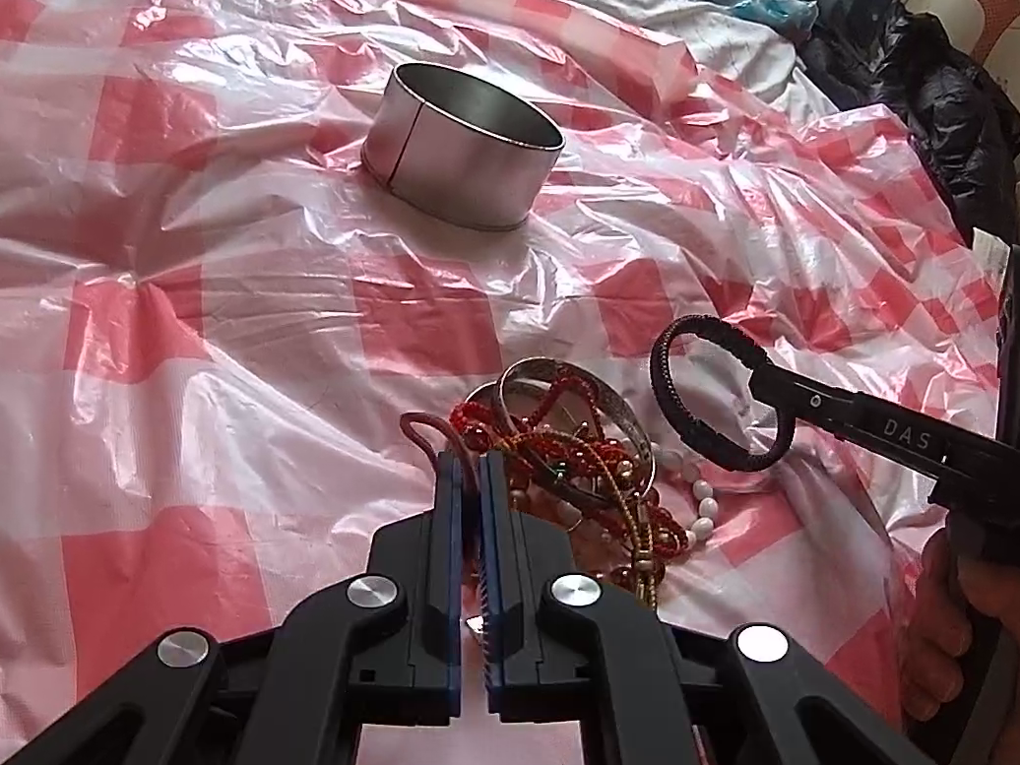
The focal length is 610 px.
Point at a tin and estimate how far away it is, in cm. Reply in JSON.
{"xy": [463, 145], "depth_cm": 27.4}
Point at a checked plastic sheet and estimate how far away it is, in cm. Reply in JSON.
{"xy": [69, 229], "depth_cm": 19.6}
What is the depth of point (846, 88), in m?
0.950
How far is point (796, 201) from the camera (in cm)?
52.6
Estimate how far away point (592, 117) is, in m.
0.485
